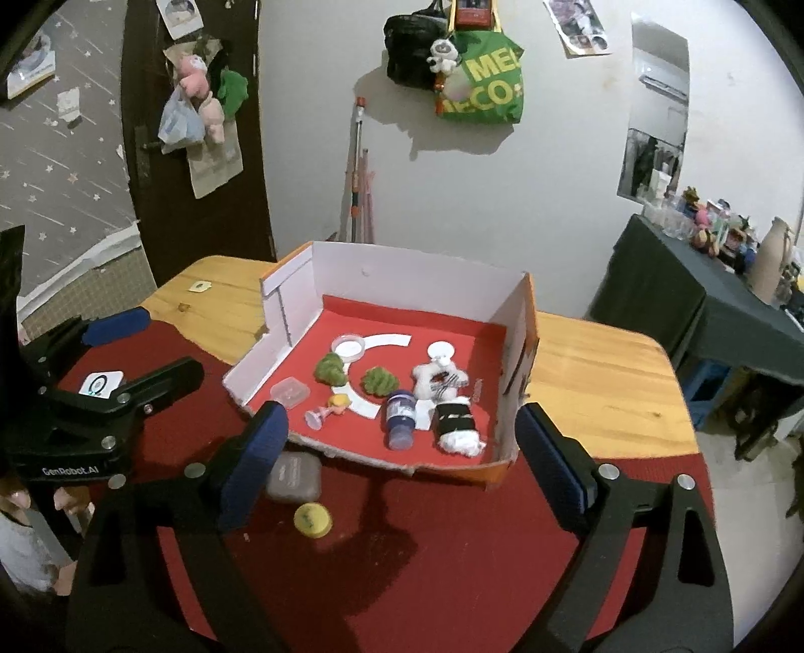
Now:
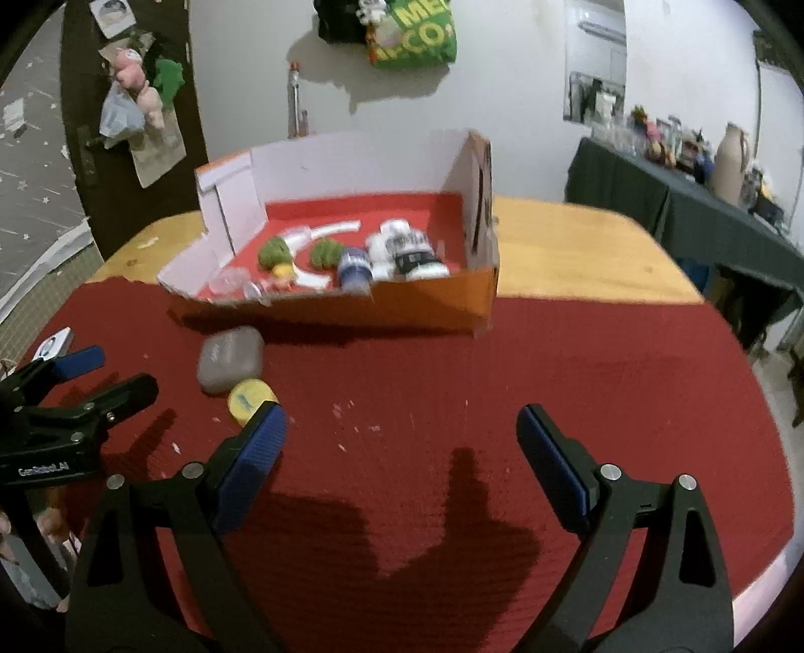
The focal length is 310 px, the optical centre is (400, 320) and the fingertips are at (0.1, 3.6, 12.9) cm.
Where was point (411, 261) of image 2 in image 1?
[449, 419]
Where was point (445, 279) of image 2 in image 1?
[472, 468]
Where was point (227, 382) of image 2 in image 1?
[293, 500]
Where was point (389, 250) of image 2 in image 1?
[433, 388]
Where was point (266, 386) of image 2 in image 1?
[324, 510]
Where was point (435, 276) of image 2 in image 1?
[466, 455]
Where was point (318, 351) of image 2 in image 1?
[364, 482]
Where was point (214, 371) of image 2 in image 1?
[282, 490]
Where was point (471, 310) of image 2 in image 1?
[486, 480]
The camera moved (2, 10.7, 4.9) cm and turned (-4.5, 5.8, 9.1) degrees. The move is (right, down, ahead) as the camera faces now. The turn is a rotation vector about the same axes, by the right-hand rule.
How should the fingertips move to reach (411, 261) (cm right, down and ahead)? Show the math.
Same point in image 1: (449, 419)
Lens distortion: small
With the camera's turn undone = (449, 419) rotated by (4.5, -5.8, -9.1) degrees = (429, 386)
Shift in y = 386 − 261 = 125 px
Pixels from centre = 386 − 320 = 66 px
Depth = (focal length × move down − pixels from centre × move ahead) / shift = (310 × 10.7 − 66 × 4.9) / 125 = (3317 − 323.4) / 125 = 2993.6 / 125 = 23.9 cm
Right of the camera = (x − centre x) × depth / focal length = (411 − 400) × 23.9 / 310 = 0.8 cm
Down from the camera = (y − centre y) × depth / focal length = (261 − 320) × 23.9 / 310 = -4.5 cm
From the fingertips = (right, down, depth) − fingertips = (0.8, -4.5, 23.9) − (0.1, 3.6, 12.9) = (0.7, -8.1, 11.0) cm
Between the fingers? no
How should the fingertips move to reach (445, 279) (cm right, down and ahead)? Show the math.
Same point in image 1: (472, 468)
Lens distortion: too large to triangulate
Estimated depth ≈ 16.5 cm
Right of the camera = (x − centre x) × depth / focal length = (445 − 400) × 16.5 / 310 = 2.4 cm
Down from the camera = (y − centre y) × depth / focal length = (279 − 320) × 16.5 / 310 = -2.2 cm
From the fingertips = (right, down, depth) − fingertips = (2.4, -2.2, 16.5) − (0.1, 3.6, 12.9) = (2.3, -5.8, 3.6) cm
Between the fingers? no
